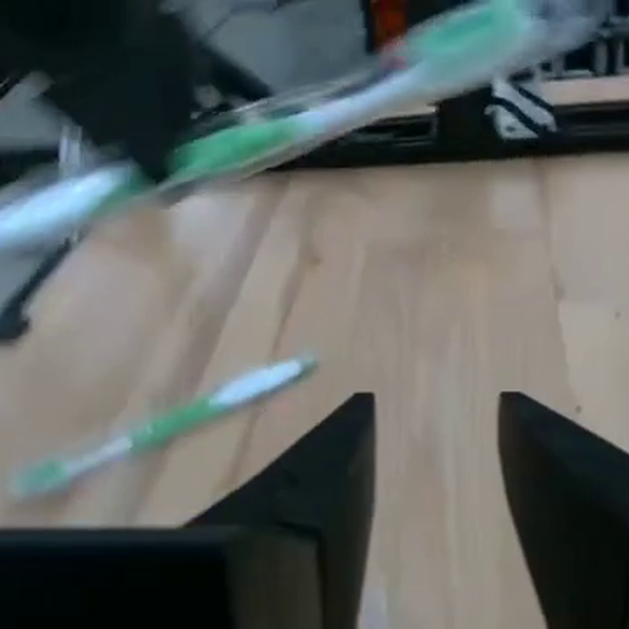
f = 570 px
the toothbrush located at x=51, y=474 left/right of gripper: left
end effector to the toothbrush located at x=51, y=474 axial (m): 0.180
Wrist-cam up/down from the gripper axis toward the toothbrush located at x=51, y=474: down
